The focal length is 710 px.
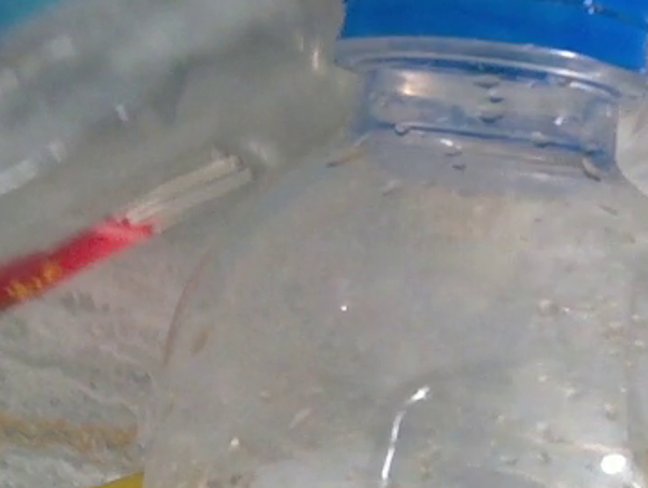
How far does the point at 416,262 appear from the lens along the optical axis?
0.062 metres

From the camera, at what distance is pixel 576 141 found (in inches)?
2.68

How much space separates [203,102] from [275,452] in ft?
0.352

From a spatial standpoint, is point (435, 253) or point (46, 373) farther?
point (46, 373)

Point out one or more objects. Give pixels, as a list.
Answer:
- clear blue-capped bottle [459, 387]

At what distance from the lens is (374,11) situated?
7.2 cm

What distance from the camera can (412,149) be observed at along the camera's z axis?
6.9 cm

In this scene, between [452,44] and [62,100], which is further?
[62,100]

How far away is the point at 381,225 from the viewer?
65 millimetres

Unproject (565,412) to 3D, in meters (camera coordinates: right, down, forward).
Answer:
(0.019, 0.014, 0.055)

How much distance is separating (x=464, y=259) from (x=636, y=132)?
0.100 meters

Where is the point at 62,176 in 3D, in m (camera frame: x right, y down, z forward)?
(-0.055, -0.014, 0.157)

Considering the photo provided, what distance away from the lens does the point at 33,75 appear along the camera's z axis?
158 mm

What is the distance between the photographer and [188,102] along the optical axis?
154 mm

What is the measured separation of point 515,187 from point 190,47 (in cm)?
10.6

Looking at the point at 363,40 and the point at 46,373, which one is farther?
the point at 46,373

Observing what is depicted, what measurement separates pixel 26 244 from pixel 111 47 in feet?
0.149

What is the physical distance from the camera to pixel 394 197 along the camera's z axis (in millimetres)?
66
